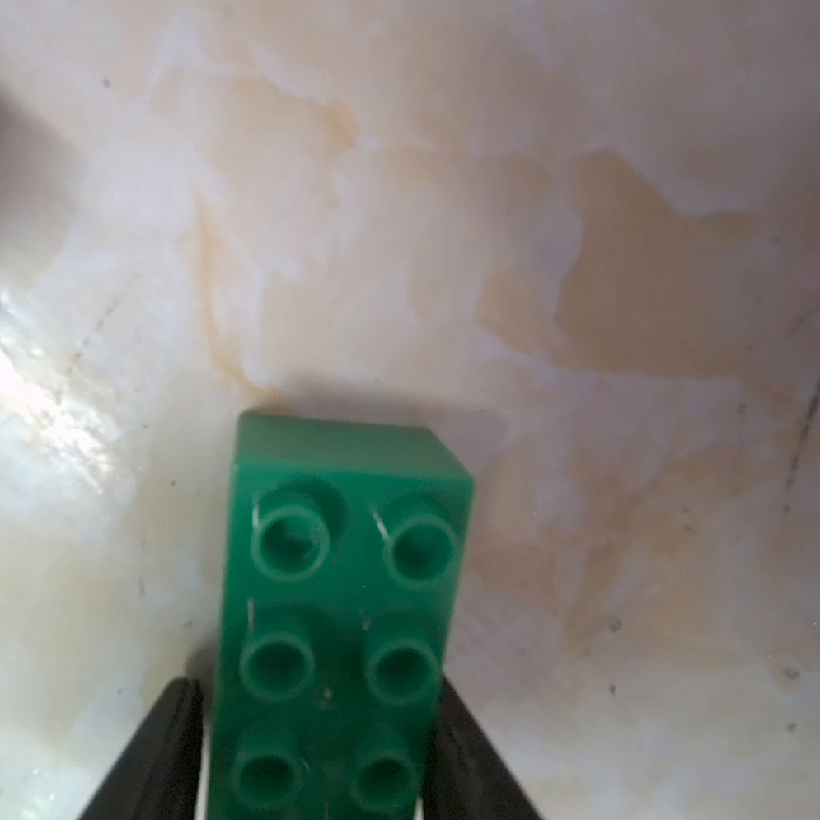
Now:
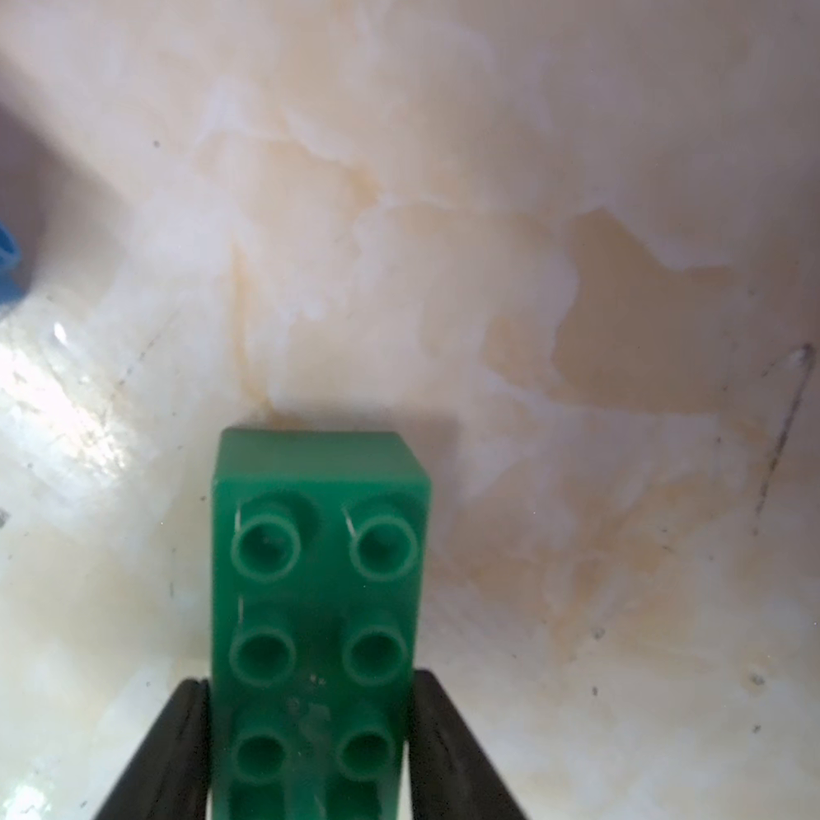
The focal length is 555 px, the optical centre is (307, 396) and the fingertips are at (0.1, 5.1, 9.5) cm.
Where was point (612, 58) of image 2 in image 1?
out of view
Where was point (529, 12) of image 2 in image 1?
out of view
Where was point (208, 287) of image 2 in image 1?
[170, 245]
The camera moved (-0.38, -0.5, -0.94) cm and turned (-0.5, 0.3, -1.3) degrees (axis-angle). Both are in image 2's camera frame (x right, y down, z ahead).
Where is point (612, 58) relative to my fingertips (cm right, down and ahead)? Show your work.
Same point in image 1: out of view, so can't triangulate
Depth: about 8.7 cm
Right of the camera: about 4.8 cm
Down from the camera: about -4.9 cm
From the fingertips = (right, down, depth) - fingertips = (4.8, -4.9, 8.7) - (0.1, 5.1, 9.5) = (4.7, -10.0, -0.8) cm
Is that point where the fingertips would close? no
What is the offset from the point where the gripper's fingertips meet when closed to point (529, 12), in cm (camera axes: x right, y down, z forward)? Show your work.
Same point in image 1: out of view, so can't triangulate
Depth: about 8.4 cm
Right of the camera: about 3.4 cm
Down from the camera: about -5.4 cm
From the fingertips = (right, down, depth) - fingertips = (3.4, -5.4, 8.4) - (0.1, 5.1, 9.5) = (3.3, -10.5, -1.1) cm
Is that point where the fingertips would close? no
